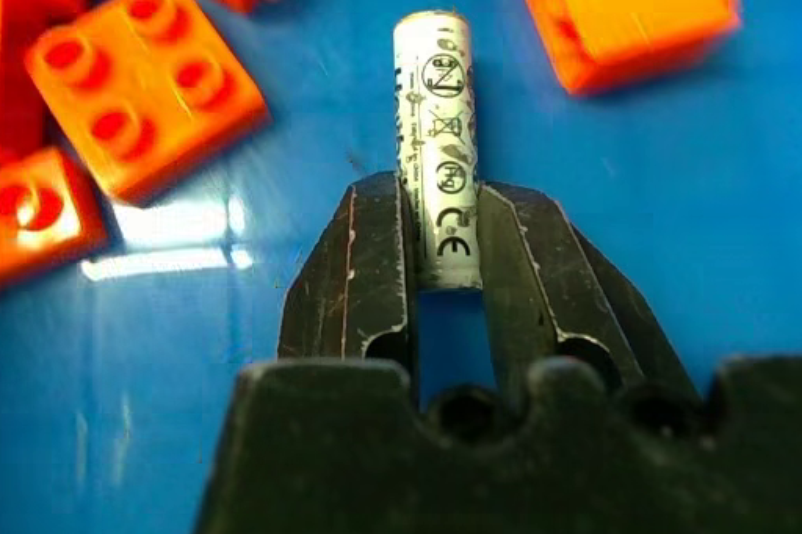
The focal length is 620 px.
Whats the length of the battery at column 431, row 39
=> 5.4 centimeters.
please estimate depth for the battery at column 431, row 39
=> 12.0 centimeters.
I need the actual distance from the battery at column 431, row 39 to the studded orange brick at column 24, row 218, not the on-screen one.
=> 7.8 centimeters.
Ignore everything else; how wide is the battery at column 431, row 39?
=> 1.5 centimeters.
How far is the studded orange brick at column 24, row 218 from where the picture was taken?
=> 9.8 centimeters.
